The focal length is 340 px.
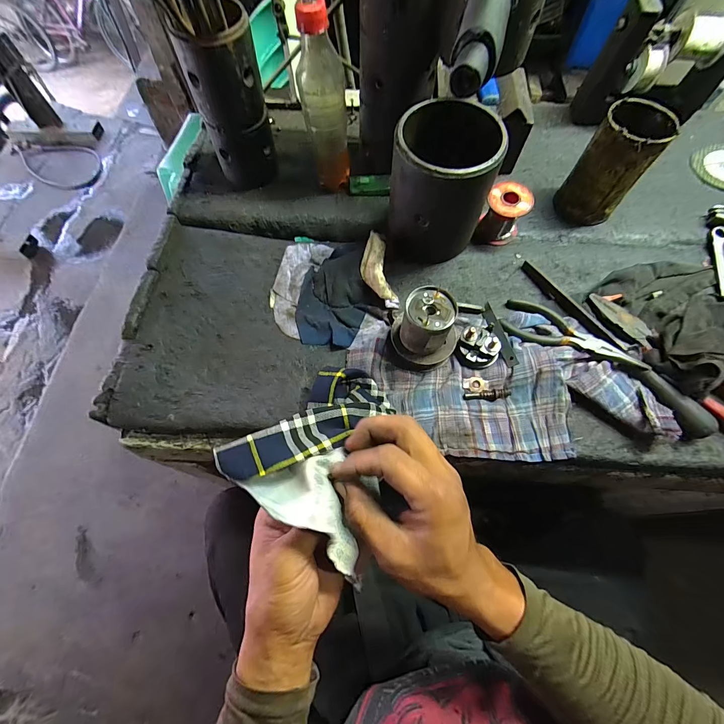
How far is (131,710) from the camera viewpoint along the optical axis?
0.859 metres

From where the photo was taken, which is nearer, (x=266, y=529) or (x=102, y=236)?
(x=266, y=529)

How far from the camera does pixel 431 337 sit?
333mm

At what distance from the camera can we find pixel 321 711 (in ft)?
1.230

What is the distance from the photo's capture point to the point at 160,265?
0.434 m

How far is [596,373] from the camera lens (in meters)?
0.361

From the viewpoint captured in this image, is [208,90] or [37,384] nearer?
[208,90]

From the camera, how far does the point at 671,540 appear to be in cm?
131.0

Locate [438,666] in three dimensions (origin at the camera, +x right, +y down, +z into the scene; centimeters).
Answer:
(8.2, 32.6, 36.4)

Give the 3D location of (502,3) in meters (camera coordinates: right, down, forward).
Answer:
(0.091, -0.231, 0.219)

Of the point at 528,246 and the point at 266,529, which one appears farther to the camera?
the point at 528,246

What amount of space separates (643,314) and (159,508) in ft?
4.321

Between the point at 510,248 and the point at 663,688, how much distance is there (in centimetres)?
43.3

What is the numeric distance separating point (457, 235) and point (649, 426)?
11.05 inches

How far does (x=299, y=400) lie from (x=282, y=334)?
8.8cm

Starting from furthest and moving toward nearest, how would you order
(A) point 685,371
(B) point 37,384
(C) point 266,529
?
(B) point 37,384 → (A) point 685,371 → (C) point 266,529

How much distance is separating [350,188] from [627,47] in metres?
0.402

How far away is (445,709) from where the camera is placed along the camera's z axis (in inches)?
11.97

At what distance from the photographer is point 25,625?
1000 millimetres

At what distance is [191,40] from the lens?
32.7 centimetres

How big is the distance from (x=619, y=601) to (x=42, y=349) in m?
2.313

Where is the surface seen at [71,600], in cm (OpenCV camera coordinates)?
(-87.6, 72.1, 102.6)

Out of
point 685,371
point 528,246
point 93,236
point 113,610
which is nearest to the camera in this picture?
point 685,371
